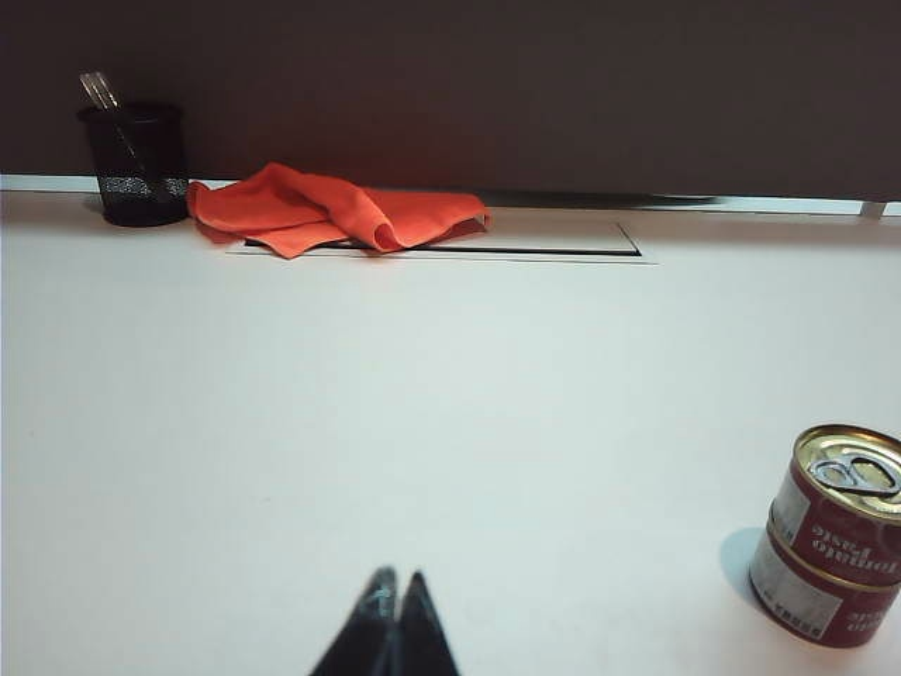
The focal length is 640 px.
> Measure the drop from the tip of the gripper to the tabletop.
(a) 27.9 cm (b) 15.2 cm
(b)
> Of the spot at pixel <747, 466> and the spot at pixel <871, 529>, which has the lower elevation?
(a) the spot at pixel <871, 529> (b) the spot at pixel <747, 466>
(b)
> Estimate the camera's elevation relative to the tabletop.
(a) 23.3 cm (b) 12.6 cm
(a)
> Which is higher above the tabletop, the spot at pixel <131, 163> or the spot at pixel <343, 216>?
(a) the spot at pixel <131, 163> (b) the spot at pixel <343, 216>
(a)
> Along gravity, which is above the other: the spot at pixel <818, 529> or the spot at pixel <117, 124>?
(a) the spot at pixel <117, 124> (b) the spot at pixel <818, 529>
(a)
